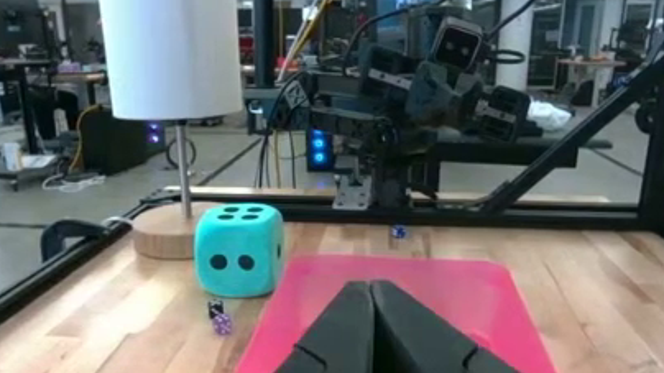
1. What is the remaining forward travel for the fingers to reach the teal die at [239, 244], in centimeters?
38.8 centimeters.
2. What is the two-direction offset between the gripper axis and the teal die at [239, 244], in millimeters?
Left: 93 millimeters and down: 160 millimeters.
